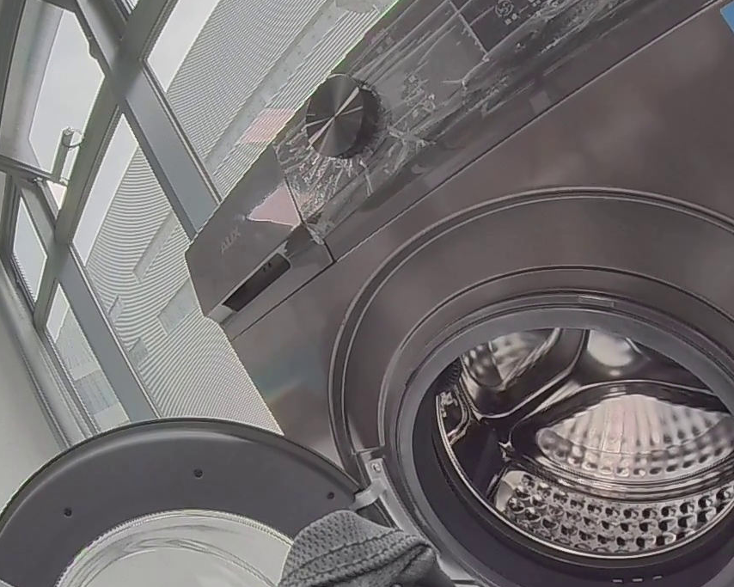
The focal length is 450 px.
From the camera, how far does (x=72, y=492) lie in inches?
12.85

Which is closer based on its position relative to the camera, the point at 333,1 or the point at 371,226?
the point at 371,226

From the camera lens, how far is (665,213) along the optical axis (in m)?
0.225

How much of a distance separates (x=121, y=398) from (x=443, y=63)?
2699 millimetres

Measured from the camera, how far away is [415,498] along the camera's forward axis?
411 millimetres

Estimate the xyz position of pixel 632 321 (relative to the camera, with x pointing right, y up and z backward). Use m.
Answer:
(0.163, -0.015, -0.254)

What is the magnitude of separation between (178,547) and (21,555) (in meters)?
0.156

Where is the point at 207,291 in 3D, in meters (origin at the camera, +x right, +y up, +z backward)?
(-0.177, 0.004, -0.479)

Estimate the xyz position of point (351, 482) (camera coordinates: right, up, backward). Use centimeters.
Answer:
(-1.5, -18.9, -42.3)

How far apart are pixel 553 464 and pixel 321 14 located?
1248mm

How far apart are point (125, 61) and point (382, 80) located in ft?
5.789

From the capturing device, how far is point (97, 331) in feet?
7.867

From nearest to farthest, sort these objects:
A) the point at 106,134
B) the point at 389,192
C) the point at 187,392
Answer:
the point at 389,192 < the point at 106,134 < the point at 187,392

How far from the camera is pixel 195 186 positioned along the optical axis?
4.946 feet

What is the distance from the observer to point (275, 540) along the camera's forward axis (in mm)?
369

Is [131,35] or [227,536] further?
[131,35]

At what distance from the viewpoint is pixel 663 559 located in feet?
1.097

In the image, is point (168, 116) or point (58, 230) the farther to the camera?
point (58, 230)

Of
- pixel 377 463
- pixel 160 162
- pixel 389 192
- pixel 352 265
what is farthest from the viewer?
pixel 160 162

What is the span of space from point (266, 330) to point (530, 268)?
0.272 metres

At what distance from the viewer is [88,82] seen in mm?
1795

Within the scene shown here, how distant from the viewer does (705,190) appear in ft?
0.679

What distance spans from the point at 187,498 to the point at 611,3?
1.557ft
